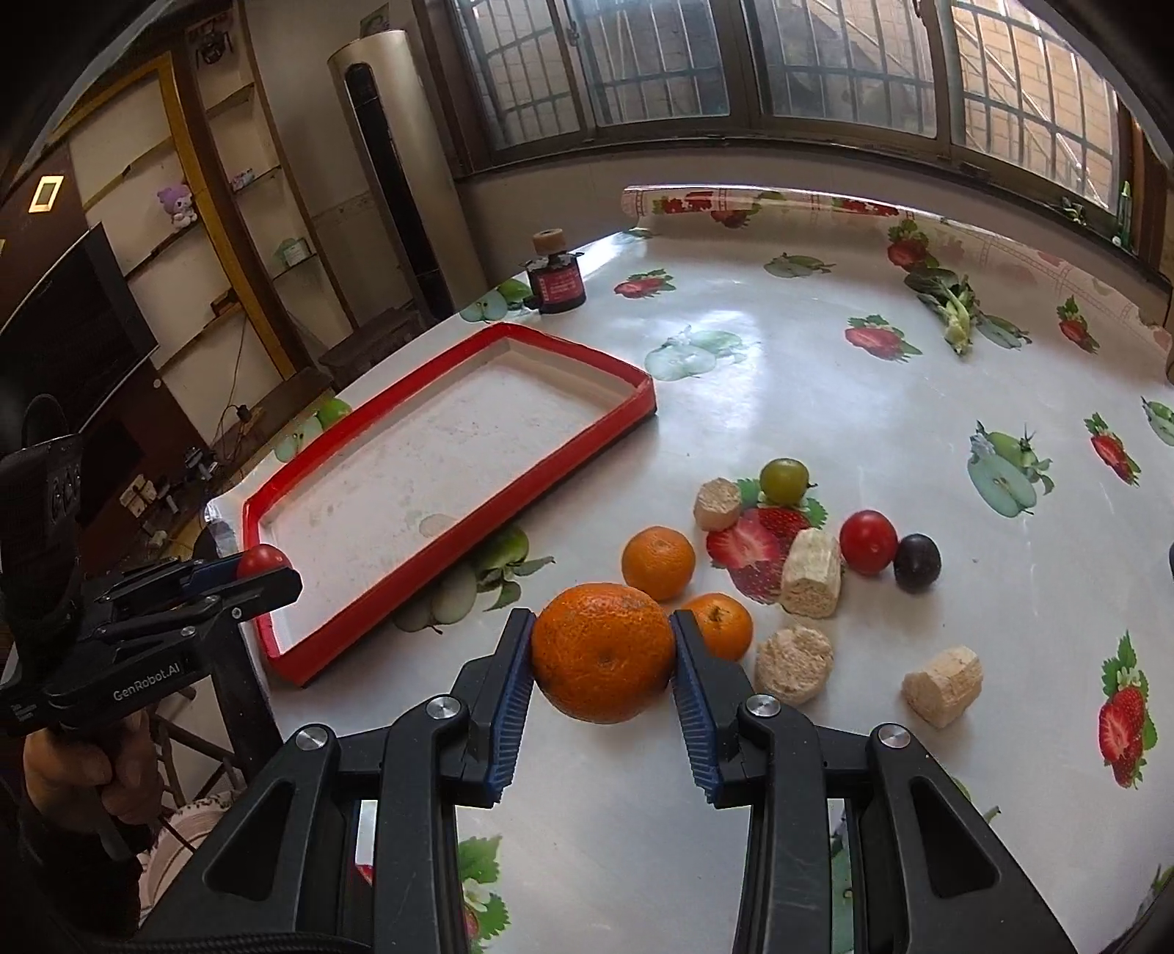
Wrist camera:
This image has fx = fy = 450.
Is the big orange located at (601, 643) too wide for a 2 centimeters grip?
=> yes
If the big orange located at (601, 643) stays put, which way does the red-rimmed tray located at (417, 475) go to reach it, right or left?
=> right
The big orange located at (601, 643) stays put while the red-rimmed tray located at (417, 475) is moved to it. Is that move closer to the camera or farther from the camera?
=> closer
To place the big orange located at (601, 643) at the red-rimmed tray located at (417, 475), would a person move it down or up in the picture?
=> up
